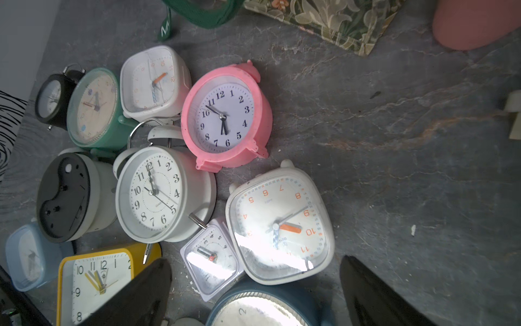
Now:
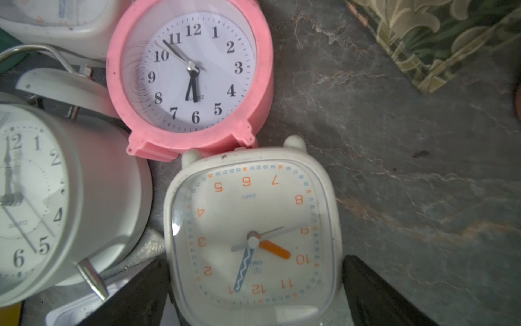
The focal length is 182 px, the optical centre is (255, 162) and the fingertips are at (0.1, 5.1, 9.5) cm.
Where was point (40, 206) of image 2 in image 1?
[166, 191]
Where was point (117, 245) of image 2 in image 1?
[204, 209]
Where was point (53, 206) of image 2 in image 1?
[172, 190]
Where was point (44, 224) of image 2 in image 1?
[171, 199]
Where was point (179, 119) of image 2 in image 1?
[219, 146]
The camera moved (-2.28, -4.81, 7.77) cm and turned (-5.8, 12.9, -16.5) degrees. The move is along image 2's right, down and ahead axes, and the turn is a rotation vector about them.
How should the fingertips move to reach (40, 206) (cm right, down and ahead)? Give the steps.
Match in image 1: (166, 191)
Lens distortion: small
With the camera's turn undone = (166, 191) rotated by (5.8, -12.9, 16.5) degrees = (106, 139)
Parallax in y = 139 - 206 = -67 px
Pixels from centre = 139 - 162 = -23 px
Depth = (focal length * move down - pixels from centre * move ahead) / parallax = (182 * (-4.81) - (-23) * 7.77) / (-67) = (-875.42 - (-178.71)) / (-67) = -696.71 / (-67) = 10.4 cm
Right of the camera = (x - centre x) * depth / focal length = (40 - 255) * 10.4 / 182 = -12.3 cm
Down from the camera = (y - centre y) * depth / focal length = (206 - 162) * 10.4 / 182 = 2.5 cm
From the fingertips = (right, down, depth) - fingertips = (-12.3, 2.5, 10.4) - (0.1, 5.1, 9.5) = (-12.4, -2.6, 0.9) cm
Is that point where the fingertips would close? no
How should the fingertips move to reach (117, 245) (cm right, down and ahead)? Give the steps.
Match in image 1: (204, 209)
Lens distortion: small
With the camera's turn undone = (204, 209) rotated by (5.8, -12.9, 16.5) degrees = (148, 170)
Parallax in y = 170 - 245 = -75 px
Pixels from centre = 170 - 162 = 8 px
Depth = (focal length * move down - pixels from centre * move ahead) / parallax = (182 * (-4.81) - 8 * 7.77) / (-75) = (-875.42 - 62.16) / (-75) = -937.58 / (-75) = 12.5 cm
Right of the camera ≈ -9.5 cm
Down from the camera ≈ 5.4 cm
From the fingertips = (right, down, depth) - fingertips = (-9.5, 5.4, 12.5) - (0.1, 5.1, 9.5) = (-9.6, 0.3, 3.0) cm
Is that point where the fingertips would close? no
